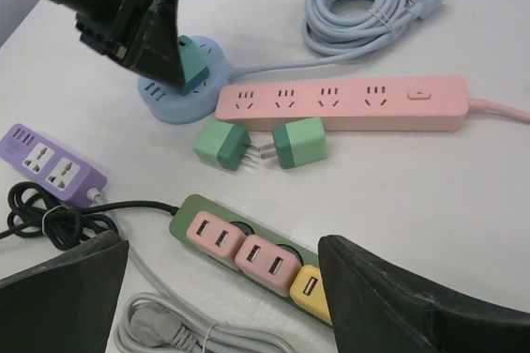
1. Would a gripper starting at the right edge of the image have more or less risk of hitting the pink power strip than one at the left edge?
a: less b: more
b
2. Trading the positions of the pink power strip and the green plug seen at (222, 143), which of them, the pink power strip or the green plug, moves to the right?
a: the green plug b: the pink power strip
a
